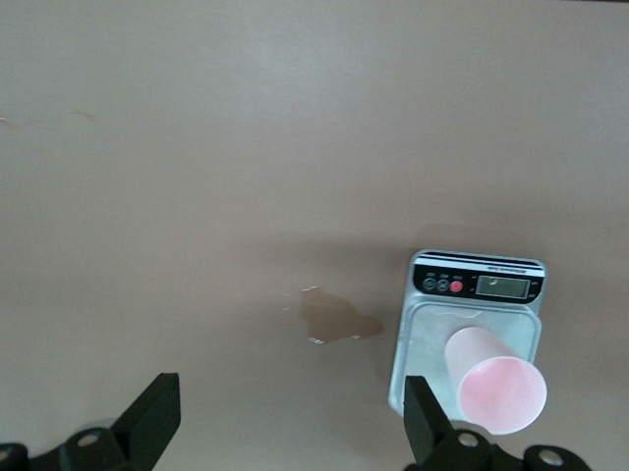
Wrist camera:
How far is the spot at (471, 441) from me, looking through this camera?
10.2 cm
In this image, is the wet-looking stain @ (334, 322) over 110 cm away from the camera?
no
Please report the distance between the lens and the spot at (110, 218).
43.3 cm
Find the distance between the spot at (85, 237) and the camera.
44.0 cm
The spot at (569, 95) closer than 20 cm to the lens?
no
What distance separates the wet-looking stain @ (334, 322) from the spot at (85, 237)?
30.7 cm
